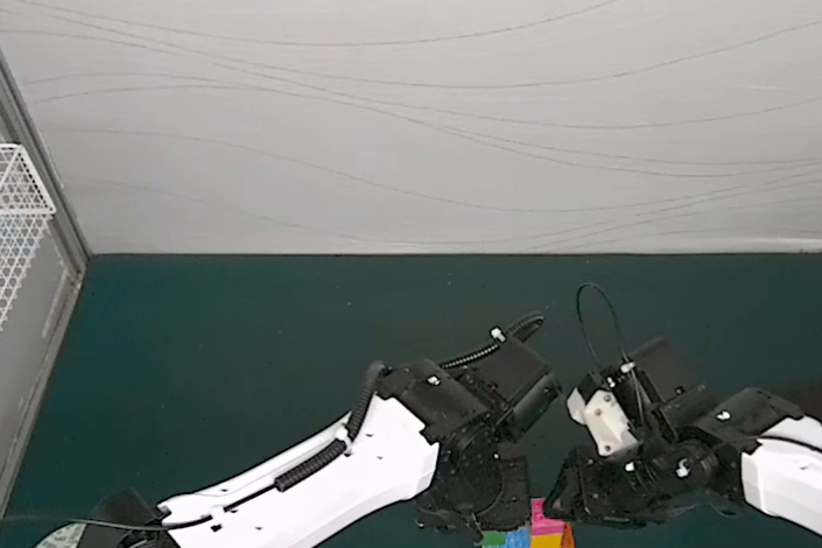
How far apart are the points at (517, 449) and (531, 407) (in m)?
0.038
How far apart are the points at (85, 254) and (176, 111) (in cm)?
30.6
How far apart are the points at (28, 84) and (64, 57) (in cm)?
7.5
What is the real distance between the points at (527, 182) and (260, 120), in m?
0.366
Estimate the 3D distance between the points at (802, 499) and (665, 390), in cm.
15.2
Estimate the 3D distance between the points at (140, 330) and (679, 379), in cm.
77.1
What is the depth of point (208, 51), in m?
1.020
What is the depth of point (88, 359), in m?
1.142
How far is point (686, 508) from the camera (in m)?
0.732
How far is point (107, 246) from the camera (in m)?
1.242
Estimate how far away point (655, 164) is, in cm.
119.3
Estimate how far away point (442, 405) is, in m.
0.595
